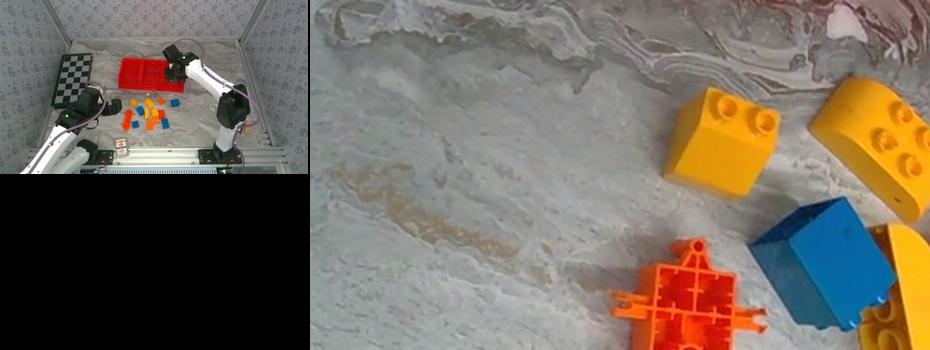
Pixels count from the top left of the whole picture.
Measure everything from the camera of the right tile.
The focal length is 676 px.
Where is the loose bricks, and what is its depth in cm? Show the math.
Pixel: (816, 257)
Opposite edges: (782, 298), (871, 238)
Size in pixels = √((871 - 782)² + (298 - 238)²) = 107 px
Real size ≈ 4.2 cm
Depth = focal length · real size / size in pixels = 676 · 4.2 / 107 = 26.5 cm
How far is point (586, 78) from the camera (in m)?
0.270
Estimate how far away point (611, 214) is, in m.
0.263
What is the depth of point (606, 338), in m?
0.253
